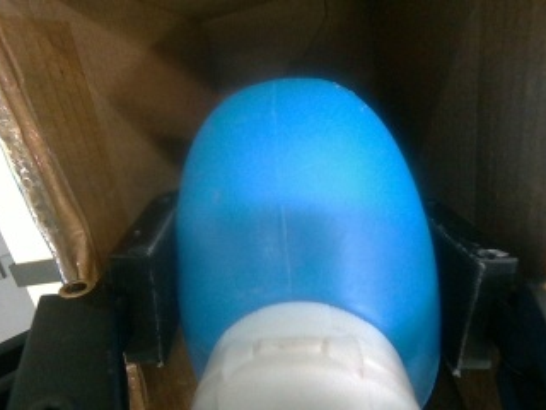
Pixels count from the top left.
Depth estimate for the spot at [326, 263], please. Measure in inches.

approximately 2.8 in

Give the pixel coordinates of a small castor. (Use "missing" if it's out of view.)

missing

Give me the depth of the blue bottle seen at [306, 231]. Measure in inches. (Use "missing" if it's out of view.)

approximately 2.8 in

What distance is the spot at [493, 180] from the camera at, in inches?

approximately 3.4 in

